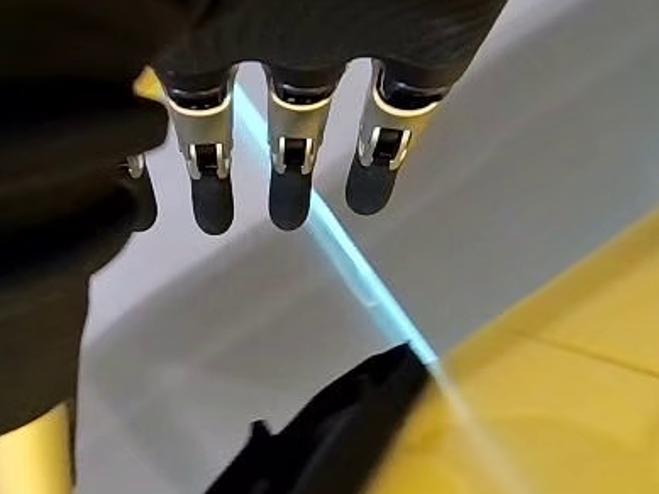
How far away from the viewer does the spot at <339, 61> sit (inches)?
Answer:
About 3.9 in
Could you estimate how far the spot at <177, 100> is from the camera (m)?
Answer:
About 0.153 m
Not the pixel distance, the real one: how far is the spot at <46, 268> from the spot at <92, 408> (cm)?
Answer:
About 84.3 cm
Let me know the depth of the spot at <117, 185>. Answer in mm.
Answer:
About 71 mm
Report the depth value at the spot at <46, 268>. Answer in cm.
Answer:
About 6.4 cm
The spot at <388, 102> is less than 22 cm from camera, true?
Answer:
Yes
